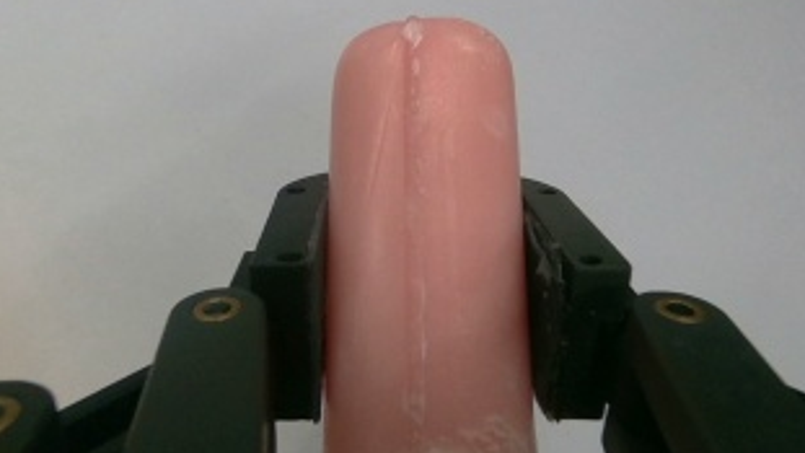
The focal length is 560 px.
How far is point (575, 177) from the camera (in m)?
0.228
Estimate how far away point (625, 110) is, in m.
0.242
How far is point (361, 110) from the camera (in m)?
0.094
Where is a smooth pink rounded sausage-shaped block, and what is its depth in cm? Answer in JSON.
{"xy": [428, 418], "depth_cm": 7.9}
